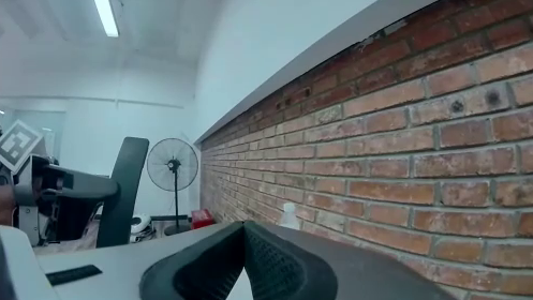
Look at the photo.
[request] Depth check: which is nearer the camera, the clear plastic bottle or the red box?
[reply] The clear plastic bottle.
